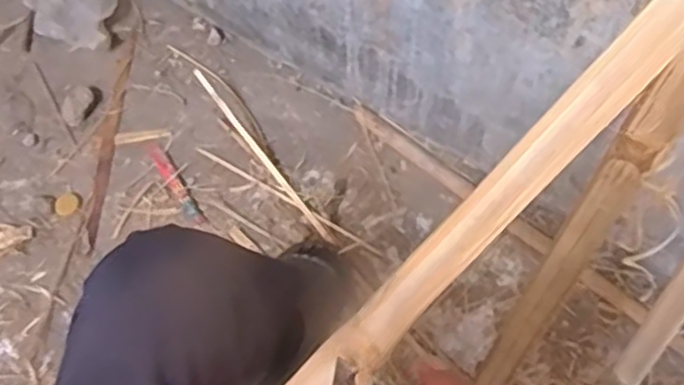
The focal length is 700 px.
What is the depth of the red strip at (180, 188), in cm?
112.8
